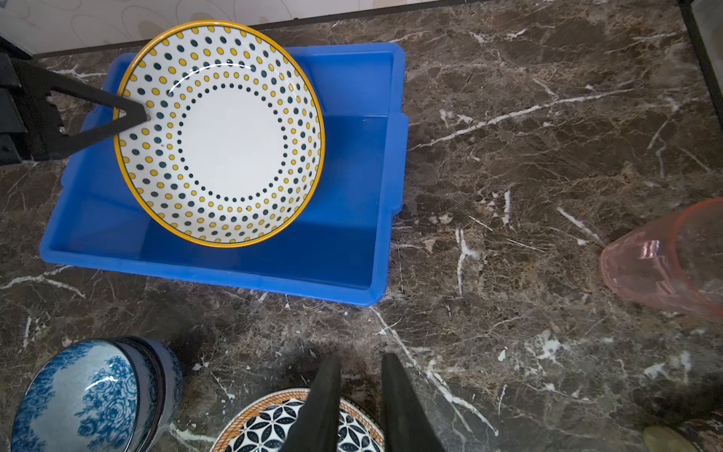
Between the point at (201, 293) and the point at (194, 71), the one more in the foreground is the point at (194, 71).
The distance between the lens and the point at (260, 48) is 25.1 cm.
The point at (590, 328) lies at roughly 25.7 cm from the camera.
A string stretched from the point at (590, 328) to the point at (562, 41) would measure 33.8 cm.
